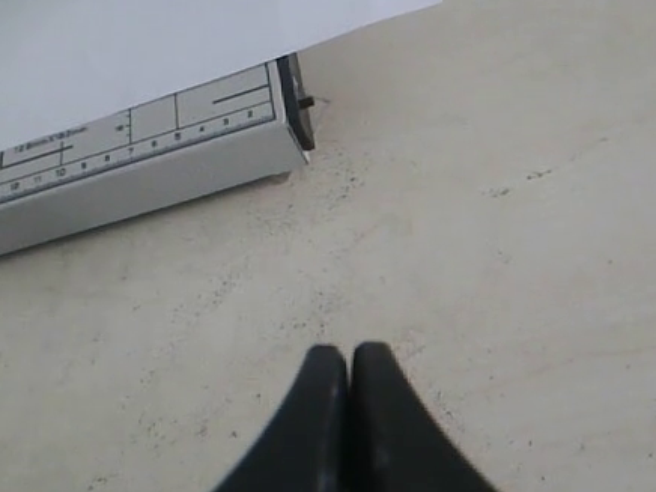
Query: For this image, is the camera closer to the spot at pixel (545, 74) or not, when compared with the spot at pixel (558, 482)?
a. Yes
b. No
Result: b. No
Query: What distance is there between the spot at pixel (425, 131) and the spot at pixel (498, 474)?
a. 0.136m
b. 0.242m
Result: a. 0.136m
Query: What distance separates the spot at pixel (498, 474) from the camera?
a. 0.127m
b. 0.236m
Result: b. 0.236m
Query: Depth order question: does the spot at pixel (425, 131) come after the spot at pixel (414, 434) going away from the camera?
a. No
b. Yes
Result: b. Yes
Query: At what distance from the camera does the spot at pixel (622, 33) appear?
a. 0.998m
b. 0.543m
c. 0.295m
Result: c. 0.295m
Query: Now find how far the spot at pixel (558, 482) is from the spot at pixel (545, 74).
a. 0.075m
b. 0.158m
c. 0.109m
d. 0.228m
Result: b. 0.158m
